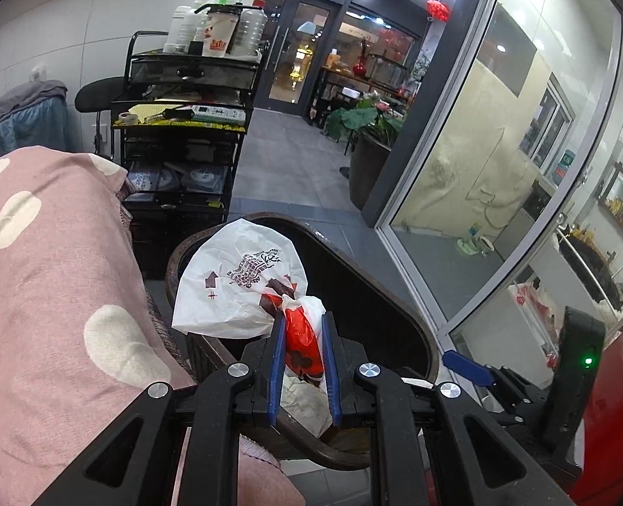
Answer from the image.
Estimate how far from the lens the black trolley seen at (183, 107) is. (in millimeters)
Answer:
463mm
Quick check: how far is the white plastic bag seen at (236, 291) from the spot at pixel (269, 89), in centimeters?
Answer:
434.0cm
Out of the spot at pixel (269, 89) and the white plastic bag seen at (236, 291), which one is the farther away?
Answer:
The spot at pixel (269, 89)
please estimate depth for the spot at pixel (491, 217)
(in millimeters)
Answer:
1892mm
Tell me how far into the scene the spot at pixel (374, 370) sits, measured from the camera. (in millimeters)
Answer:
77mm
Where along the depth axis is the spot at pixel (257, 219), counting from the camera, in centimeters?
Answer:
33.8cm
